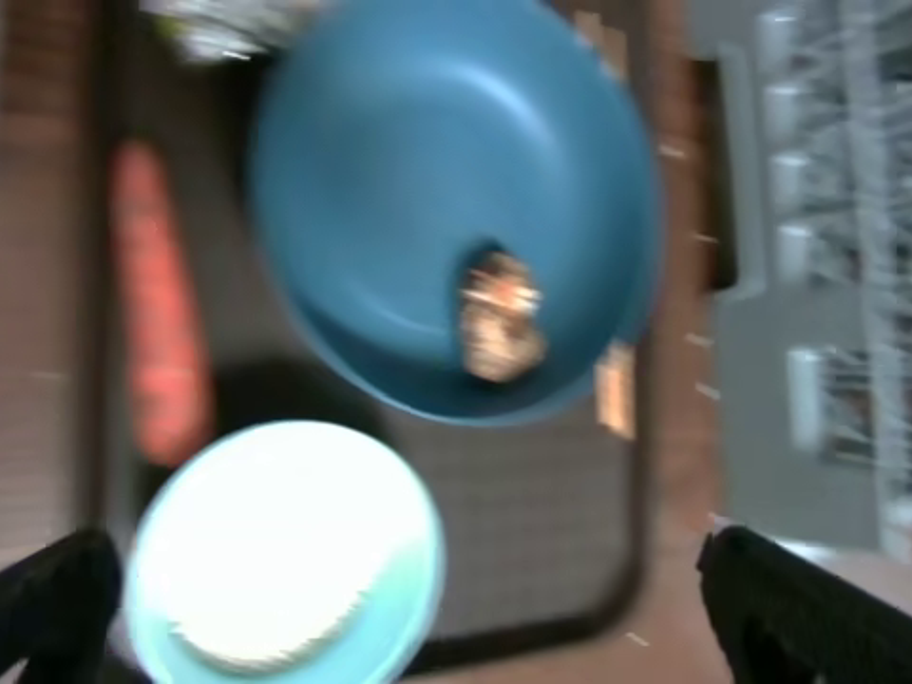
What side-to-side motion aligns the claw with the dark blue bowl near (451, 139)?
About 1.9 centimeters right, I think.

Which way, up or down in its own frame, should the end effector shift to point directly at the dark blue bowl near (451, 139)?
It's up in the gripper's frame.

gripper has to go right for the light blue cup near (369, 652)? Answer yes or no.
no

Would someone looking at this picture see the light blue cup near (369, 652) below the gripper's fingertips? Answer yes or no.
Yes.

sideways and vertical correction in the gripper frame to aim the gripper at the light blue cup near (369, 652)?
It's 1.9 centimeters left and 16.4 centimeters down.

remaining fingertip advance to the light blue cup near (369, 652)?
About 10.8 centimeters.

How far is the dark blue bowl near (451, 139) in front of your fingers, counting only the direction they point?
Roughly 26.6 centimeters ahead of the tips.

